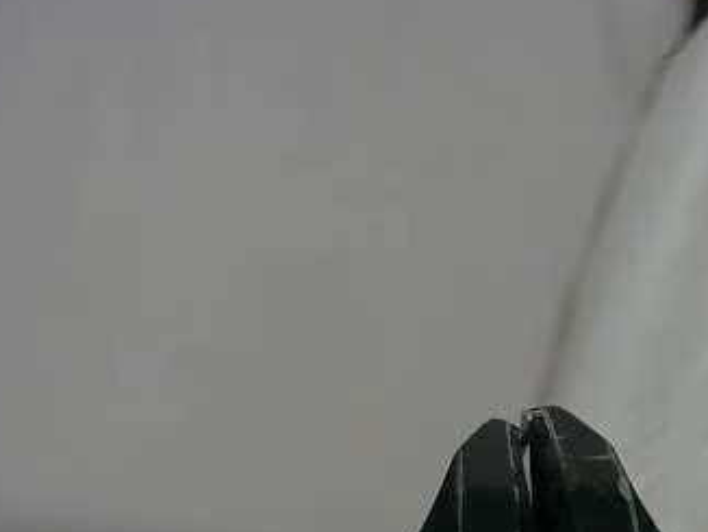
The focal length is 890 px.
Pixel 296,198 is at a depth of 50 centimeters.
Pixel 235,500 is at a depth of 41 centimeters.
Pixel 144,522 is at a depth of 41 centimeters.
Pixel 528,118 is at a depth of 50 centimeters.
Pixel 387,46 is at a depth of 56 centimeters.
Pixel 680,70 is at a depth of 46 centimeters.
